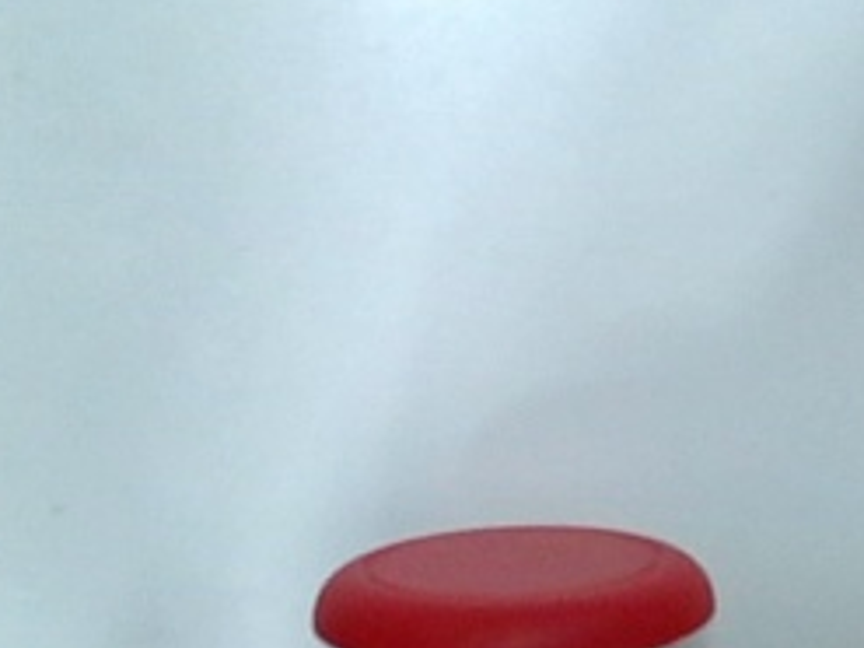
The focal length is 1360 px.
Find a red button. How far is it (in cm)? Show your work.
Pixel: (526, 621)
Edges: (316, 623), (701, 623)
Size in the image = 701 - 316 = 385 px
Actual size: about 3.9 cm
Depth = focal length * actual size / size in the image = 1360 * 3.9 / 385 = 13.8 cm
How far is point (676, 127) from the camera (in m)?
0.190
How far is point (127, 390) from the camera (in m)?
0.203
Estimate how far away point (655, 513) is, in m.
0.200
